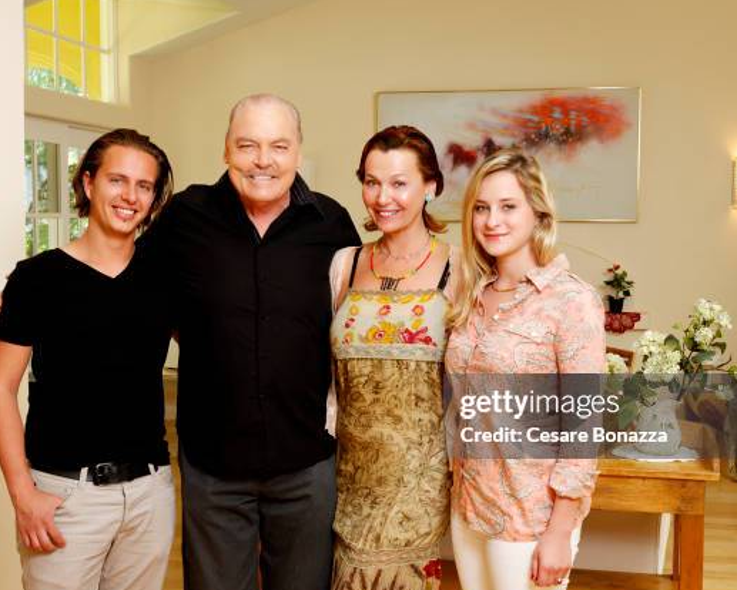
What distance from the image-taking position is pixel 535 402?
1.88 m

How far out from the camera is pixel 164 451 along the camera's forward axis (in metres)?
1.99

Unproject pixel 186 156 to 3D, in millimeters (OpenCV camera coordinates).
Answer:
(-1374, -1046, 6906)

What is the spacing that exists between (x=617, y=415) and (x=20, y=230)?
1908mm

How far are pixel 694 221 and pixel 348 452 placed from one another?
16.2 ft

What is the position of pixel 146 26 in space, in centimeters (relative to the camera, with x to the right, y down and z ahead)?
(-159, -193, 658)

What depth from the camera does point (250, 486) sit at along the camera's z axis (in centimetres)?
206

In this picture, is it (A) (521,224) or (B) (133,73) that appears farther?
(B) (133,73)

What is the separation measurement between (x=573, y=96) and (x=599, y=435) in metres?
4.89

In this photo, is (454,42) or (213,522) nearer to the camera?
(213,522)

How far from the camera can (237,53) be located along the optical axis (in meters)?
6.86

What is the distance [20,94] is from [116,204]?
2.46ft

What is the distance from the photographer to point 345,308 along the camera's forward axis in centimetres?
209

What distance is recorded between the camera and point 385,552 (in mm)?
2015

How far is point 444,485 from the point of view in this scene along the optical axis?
2.04m

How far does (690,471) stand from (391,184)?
1475 mm

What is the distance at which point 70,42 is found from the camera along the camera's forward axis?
5992mm

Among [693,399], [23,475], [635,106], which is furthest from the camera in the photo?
[635,106]

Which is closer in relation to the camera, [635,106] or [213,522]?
[213,522]

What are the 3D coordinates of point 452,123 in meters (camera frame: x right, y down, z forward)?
(0.60, -1.23, 6.56)

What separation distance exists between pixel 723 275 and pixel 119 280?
5336 millimetres

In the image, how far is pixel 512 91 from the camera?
21.2ft

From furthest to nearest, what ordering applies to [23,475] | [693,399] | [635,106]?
[635,106], [693,399], [23,475]
